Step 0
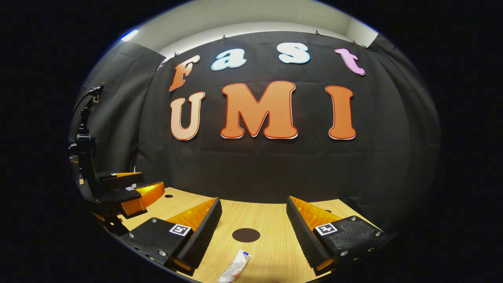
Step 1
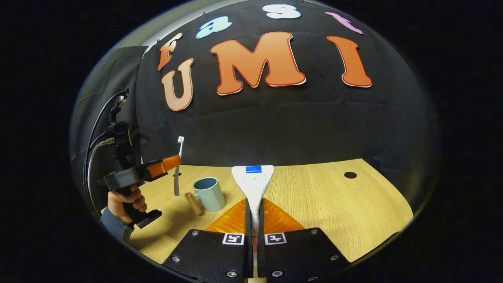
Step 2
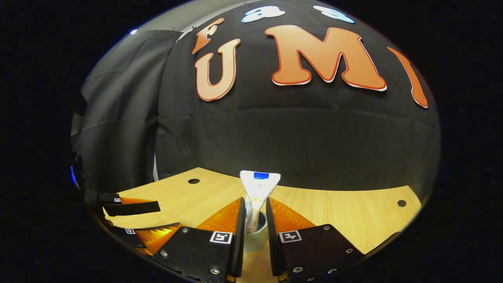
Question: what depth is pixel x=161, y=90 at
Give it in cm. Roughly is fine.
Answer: 58

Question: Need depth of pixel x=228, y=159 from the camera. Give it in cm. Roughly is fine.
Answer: 51

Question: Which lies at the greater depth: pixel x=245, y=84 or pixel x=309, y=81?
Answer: pixel x=245, y=84

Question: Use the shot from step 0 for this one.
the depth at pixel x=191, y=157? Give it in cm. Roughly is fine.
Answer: 64

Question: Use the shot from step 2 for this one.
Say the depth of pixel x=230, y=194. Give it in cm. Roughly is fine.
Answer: 38

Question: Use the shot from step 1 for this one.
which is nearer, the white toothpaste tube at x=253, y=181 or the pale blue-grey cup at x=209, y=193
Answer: white toothpaste tube

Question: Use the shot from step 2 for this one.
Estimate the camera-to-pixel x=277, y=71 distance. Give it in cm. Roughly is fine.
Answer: 31

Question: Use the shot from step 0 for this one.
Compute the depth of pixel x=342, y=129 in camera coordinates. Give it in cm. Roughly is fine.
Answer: 46

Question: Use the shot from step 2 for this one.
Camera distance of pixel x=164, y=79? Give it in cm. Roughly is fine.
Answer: 55

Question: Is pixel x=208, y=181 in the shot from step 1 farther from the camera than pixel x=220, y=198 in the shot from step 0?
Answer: Nope

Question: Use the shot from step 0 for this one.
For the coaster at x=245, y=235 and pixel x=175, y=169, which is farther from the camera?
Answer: pixel x=175, y=169

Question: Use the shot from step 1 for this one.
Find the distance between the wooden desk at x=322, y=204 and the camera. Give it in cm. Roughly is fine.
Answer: 27

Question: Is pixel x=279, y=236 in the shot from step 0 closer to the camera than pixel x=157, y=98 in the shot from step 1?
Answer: Yep

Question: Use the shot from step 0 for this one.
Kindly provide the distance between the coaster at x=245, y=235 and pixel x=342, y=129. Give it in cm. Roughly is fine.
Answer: 62

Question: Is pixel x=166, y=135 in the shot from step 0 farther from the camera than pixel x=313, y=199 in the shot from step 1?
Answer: Yep

